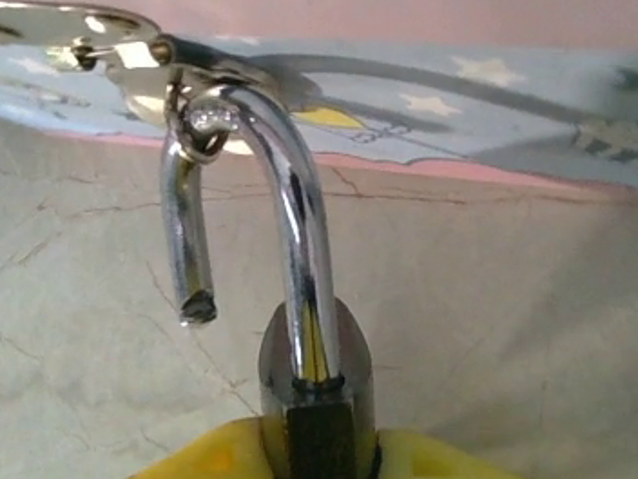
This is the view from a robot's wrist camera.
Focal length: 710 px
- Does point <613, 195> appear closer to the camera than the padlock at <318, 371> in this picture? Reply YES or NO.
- NO.
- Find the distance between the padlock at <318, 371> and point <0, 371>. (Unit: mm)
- About 104 millimetres.
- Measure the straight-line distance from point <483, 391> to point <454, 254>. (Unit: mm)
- About 21 millimetres.
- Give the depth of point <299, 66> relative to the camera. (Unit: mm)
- About 68 millimetres.
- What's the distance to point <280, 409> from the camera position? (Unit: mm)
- About 77 millimetres.
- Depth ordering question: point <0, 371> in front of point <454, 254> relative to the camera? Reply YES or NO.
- NO.
